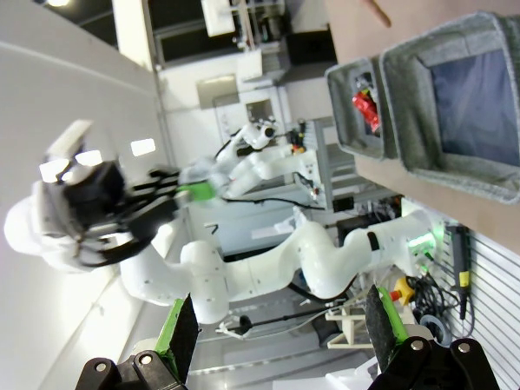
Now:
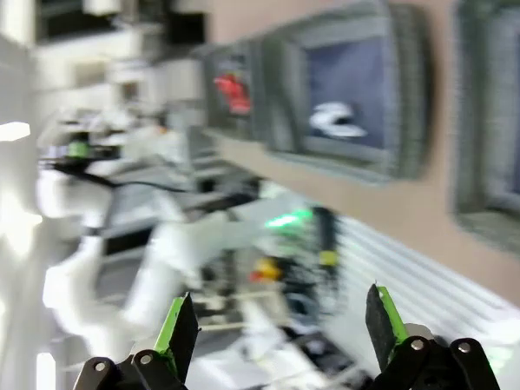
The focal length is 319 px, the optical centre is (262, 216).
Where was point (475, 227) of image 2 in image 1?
out of view
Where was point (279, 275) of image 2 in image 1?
[412, 296]
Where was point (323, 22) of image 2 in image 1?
[441, 37]
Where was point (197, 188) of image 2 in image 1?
[335, 206]
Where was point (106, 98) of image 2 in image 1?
[237, 119]
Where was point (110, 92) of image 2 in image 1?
[241, 113]
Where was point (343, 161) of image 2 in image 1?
[476, 178]
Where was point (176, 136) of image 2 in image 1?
[310, 155]
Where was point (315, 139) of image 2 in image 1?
[447, 156]
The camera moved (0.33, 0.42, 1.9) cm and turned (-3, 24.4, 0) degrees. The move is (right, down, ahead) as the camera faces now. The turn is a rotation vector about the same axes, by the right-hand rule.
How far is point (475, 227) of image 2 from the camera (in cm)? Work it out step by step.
Same point in image 1: out of view, so can't triangulate
Depth ≈ 24.4 cm
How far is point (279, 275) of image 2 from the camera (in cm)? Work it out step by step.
Same point in image 1: (412, 296)
Lens distortion: too large to triangulate
Depth ≈ 110.6 cm
